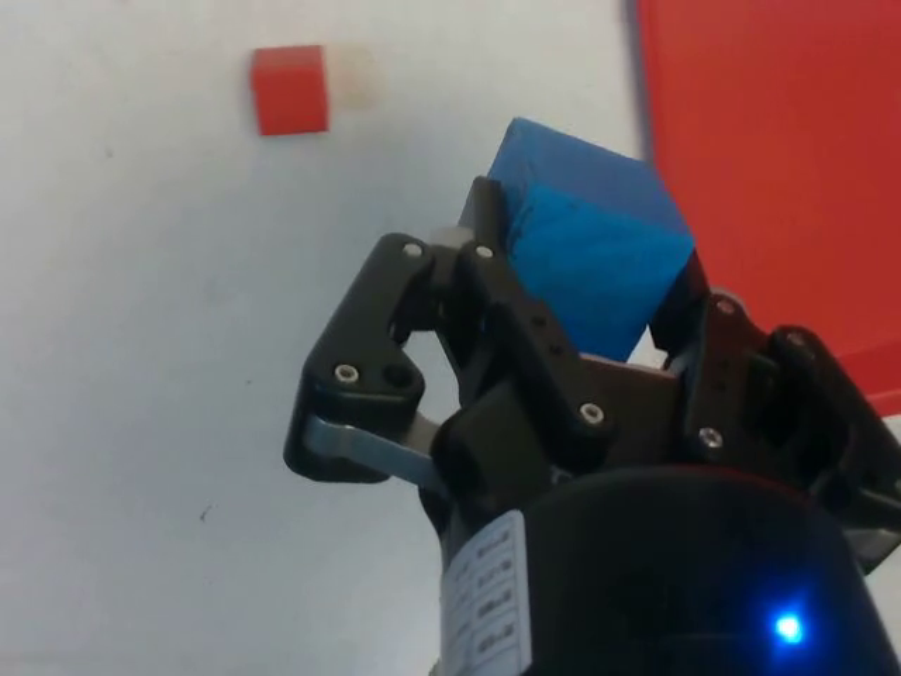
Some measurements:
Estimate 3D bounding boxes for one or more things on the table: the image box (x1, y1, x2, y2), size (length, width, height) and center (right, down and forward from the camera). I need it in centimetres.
red cube: [251, 45, 329, 135], [3.0, 3.0, 2.8], [-6.8, -10.9, 37.4] cm

